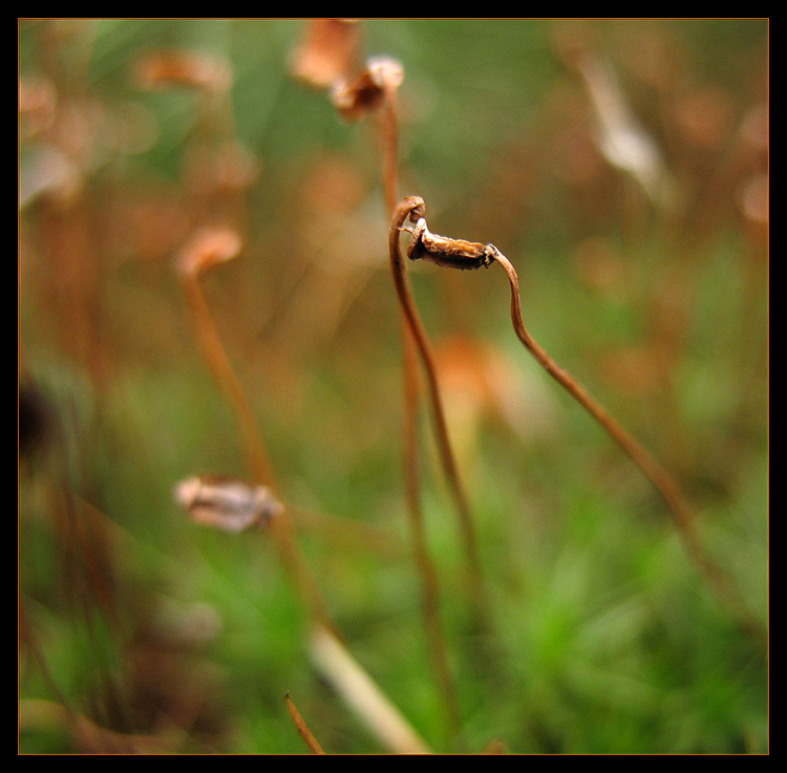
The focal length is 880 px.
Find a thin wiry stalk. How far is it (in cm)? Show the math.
Pixel: (412, 444)
Edges: (386, 92), (454, 732)
Size in the image = sqrt((454 - 386)^2 + (732 - 92)^2) = 644 px
True size ≈ 3.1 cm
Distance from the camera = focal length * true size / size in the image = 880 * 3.1 / 644 = 4.2 cm
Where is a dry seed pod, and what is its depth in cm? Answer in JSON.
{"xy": [227, 502], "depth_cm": 3.9}
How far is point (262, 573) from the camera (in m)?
0.058
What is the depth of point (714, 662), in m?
0.049
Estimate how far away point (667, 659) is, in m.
0.049
